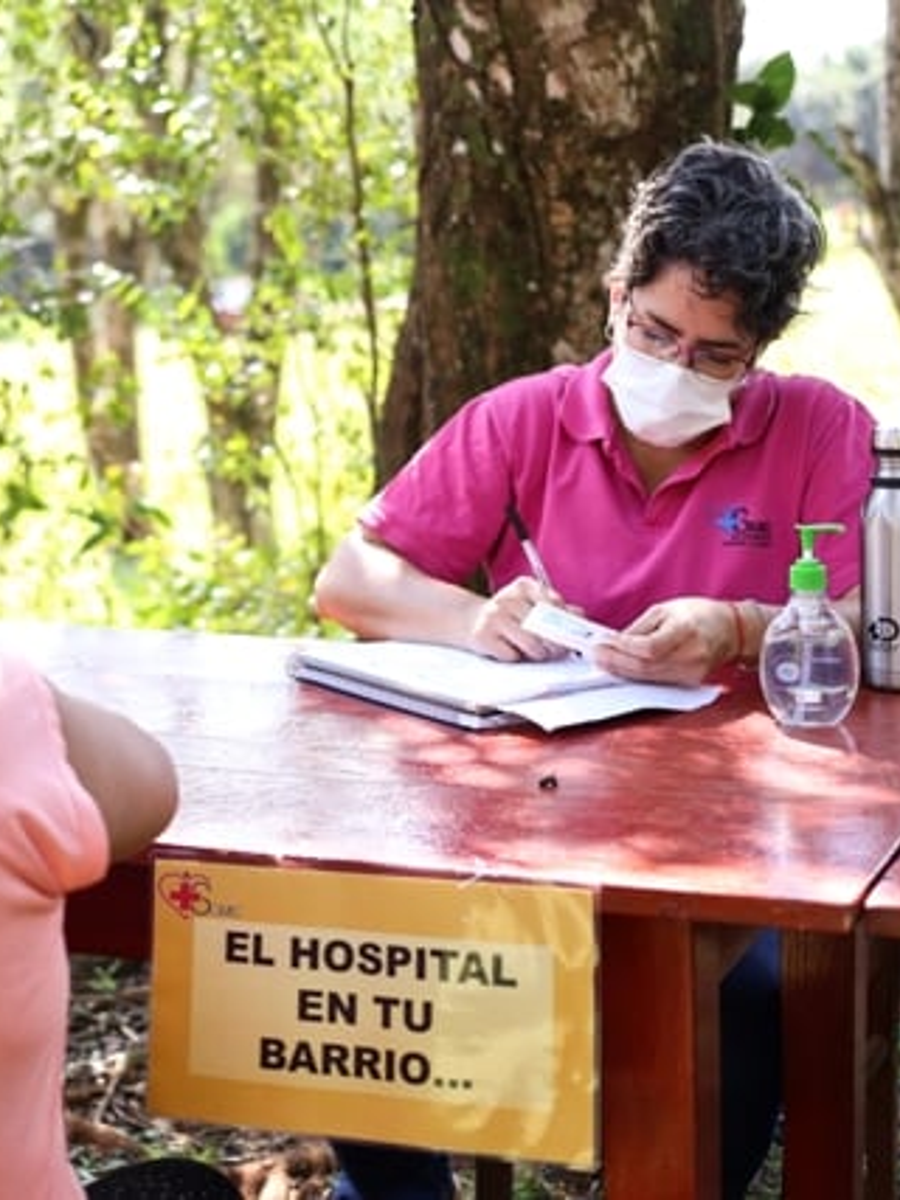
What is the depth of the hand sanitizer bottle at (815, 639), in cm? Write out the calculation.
Edge pixels: (810, 524), (809, 731)
True size ~ 23.5 cm
Size in the image = sqrt((810 - 809)**2 + (731 - 524)**2) = 207 px
Focal length ~ 2450 px
Depth = focal length * true size / size in the image = 2450 * 23.5 / 207 = 278.1 cm
